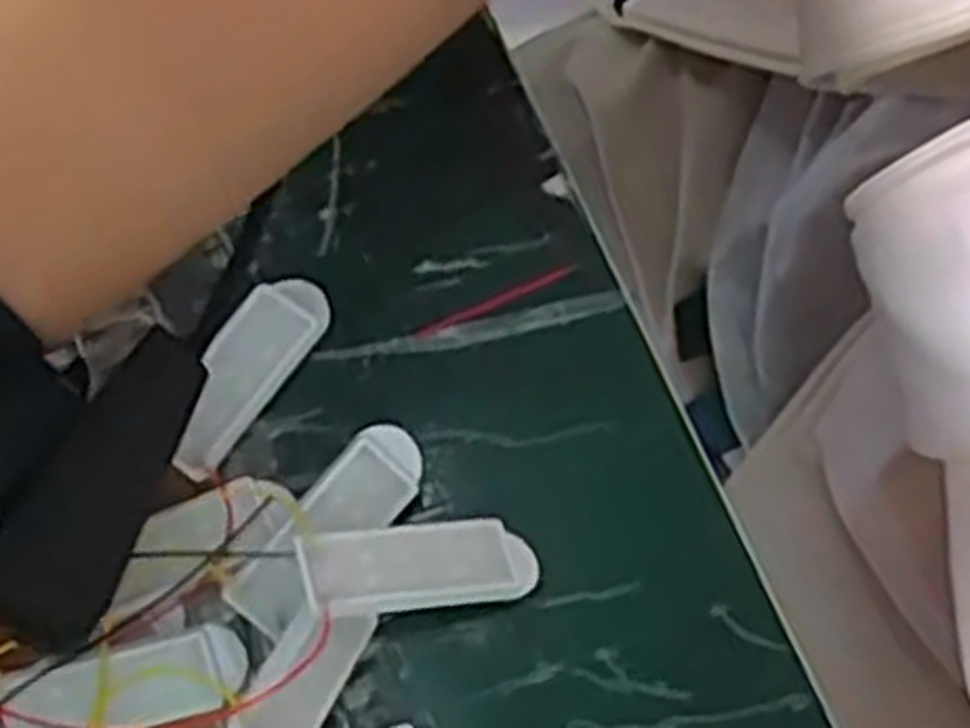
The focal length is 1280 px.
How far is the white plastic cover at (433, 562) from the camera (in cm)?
30.0
